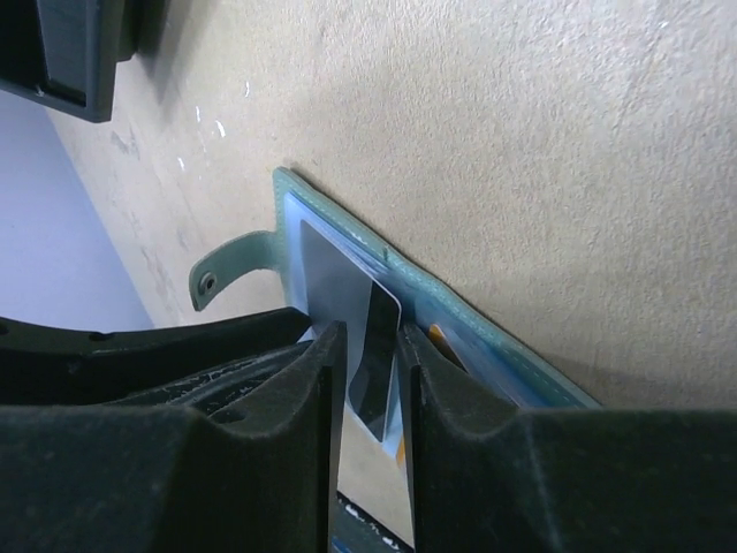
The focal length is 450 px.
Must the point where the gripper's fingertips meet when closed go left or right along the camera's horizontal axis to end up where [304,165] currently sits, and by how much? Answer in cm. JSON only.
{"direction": "left", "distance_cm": 2.4}

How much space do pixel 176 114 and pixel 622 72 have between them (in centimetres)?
21.5

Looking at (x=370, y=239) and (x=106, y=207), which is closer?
(x=370, y=239)

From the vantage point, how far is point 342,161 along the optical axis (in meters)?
0.14

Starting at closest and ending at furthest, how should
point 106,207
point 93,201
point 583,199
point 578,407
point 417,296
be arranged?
point 583,199
point 578,407
point 417,296
point 106,207
point 93,201

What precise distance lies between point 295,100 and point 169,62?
10.2 centimetres

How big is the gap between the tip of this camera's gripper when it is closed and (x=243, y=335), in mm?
63

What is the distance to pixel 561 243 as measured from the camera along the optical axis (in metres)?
0.10

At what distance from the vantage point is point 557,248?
0.316ft

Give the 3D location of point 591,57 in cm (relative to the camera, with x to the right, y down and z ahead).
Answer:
(3.6, -3.8, 7.6)

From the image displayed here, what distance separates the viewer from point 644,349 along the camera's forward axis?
91 millimetres

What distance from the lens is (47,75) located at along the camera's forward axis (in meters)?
0.20

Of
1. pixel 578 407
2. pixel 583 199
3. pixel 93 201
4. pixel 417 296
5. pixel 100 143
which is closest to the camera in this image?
pixel 583 199

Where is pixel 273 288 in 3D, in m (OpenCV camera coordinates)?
(-0.052, 0.003, 0.229)

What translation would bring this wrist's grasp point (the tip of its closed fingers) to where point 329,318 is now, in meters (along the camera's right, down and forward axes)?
(-0.017, -0.001, 0.033)

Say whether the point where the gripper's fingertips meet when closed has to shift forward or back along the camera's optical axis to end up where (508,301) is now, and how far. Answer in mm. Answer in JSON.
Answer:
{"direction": "back", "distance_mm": 36}

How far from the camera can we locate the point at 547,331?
0.11m

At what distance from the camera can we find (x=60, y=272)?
0.58 meters

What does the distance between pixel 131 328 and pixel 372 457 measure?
0.54 m

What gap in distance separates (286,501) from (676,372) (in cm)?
7.7

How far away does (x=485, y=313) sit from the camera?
0.399 ft

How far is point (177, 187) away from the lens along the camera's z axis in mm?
276

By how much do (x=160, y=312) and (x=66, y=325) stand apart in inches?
6.64

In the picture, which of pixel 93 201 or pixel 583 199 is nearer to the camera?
pixel 583 199

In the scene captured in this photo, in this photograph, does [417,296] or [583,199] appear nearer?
[583,199]

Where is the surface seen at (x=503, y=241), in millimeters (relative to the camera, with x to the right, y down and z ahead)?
(30, -10, 107)

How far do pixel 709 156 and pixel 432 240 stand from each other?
0.220ft
